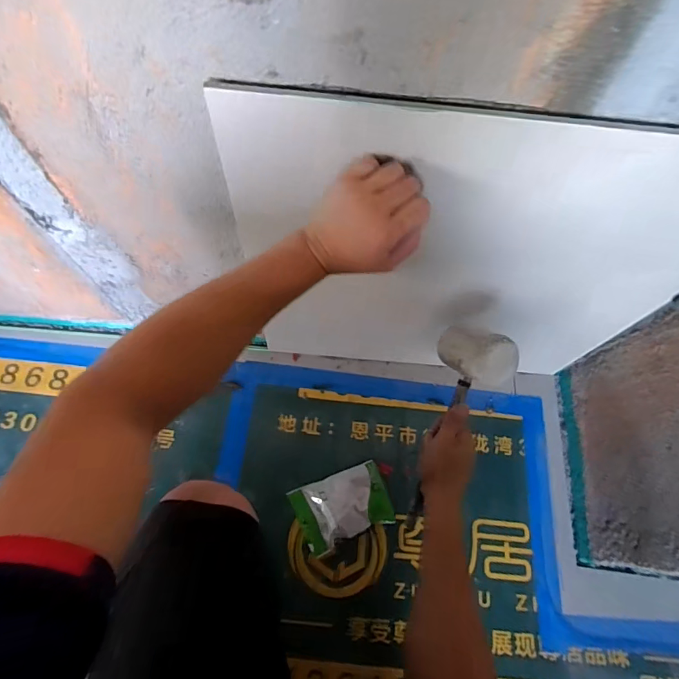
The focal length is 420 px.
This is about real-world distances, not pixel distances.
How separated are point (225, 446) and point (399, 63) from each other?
2.207 ft

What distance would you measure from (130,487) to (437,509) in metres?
0.366

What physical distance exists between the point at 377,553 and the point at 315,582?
0.114 m

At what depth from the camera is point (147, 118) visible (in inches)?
15.77

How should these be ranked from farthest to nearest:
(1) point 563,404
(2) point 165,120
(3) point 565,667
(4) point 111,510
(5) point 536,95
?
(1) point 563,404
(3) point 565,667
(2) point 165,120
(5) point 536,95
(4) point 111,510

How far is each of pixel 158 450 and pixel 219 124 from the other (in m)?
0.593

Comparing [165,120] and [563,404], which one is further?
[563,404]

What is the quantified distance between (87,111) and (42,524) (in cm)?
36.3

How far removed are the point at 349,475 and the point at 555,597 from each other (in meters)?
0.401

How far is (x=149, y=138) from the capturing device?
1.394 ft

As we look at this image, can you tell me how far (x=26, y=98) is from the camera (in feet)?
1.292

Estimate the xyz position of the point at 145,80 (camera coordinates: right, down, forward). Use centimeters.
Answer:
(-16.8, -22.4, 36.6)

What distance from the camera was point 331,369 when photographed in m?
0.875

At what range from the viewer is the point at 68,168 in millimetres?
468

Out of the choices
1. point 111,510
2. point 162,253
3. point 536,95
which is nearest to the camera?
point 111,510

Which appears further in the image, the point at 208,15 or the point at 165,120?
the point at 165,120

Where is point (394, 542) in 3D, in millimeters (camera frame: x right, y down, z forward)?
(97, 358, 745)

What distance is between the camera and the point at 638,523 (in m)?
0.627

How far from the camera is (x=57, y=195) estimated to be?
0.511 metres

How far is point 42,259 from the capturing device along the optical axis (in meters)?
0.643

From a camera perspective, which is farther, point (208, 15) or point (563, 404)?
point (563, 404)

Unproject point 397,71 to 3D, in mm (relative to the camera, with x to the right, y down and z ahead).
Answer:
(48, -218, 345)

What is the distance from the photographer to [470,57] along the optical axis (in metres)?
0.329
